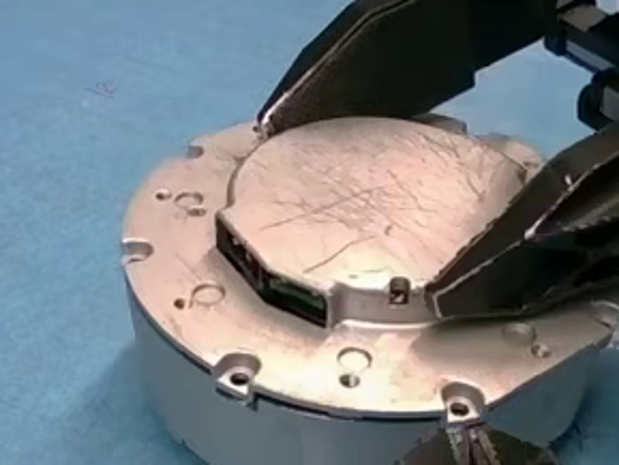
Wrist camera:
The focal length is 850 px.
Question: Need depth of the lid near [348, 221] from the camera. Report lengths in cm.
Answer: Around 14.7 cm.

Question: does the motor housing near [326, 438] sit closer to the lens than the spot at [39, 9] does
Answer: yes

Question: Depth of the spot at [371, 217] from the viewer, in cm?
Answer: It's roughly 14.8 cm from the lens.

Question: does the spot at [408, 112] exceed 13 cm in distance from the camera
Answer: yes

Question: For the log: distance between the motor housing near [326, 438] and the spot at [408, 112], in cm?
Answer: I'd say 8.3 cm.

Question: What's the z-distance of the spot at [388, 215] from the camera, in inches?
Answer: It's 5.9 in away.

